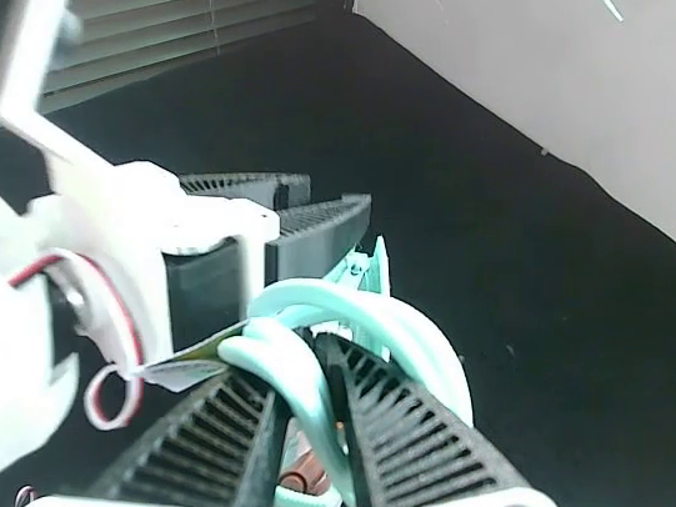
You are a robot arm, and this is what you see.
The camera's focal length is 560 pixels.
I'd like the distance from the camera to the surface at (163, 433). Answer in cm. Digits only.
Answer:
9.8
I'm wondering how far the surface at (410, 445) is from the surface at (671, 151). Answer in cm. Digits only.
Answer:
46.9
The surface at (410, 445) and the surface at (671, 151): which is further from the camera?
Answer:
surface at (671, 151)
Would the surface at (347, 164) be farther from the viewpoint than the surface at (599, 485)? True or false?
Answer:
true
